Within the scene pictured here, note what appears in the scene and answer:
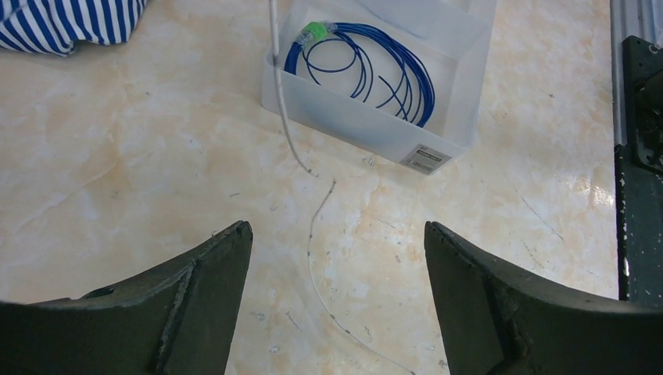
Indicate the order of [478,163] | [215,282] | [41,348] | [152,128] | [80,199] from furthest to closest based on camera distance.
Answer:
[478,163] > [152,128] > [80,199] > [215,282] > [41,348]

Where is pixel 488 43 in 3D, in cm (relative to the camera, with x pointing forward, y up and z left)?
(30.1, 13.0, -13.6)

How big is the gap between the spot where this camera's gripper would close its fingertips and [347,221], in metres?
0.128

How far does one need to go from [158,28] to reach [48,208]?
0.173 m

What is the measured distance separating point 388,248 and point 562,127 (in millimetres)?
257

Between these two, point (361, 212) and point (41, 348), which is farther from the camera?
point (361, 212)

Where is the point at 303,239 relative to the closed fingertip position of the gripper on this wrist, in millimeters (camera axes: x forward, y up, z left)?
(114, -21, 26)

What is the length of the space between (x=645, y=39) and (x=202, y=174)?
60.2 centimetres

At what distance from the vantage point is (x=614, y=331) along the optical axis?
47 mm

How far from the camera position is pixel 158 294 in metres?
0.073

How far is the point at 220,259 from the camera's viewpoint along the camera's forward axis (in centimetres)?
11.0

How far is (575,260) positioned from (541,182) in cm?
8.0

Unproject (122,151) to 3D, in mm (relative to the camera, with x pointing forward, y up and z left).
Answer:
(253, 27, 162)

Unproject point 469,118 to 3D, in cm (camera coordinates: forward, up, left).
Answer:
(28.4, 5.8, -11.2)

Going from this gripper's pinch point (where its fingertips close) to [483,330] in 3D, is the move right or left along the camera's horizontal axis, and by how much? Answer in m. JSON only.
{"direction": "right", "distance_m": 0.038}

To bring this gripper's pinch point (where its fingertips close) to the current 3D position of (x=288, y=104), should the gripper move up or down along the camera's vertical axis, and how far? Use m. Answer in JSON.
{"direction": "up", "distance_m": 0.087}

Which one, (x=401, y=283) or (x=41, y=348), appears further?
(x=401, y=283)

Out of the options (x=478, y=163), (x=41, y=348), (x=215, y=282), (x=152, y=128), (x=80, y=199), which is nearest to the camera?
(x=41, y=348)

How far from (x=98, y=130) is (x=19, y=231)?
8.5cm

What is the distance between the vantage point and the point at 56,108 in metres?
0.252

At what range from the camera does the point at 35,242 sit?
221 mm

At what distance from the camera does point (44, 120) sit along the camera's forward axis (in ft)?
0.810

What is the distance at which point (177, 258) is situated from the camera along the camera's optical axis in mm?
101

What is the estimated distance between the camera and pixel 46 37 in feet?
0.807

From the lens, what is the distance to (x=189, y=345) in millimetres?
88

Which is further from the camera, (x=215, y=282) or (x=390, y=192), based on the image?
(x=390, y=192)

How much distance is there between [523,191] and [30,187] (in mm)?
407
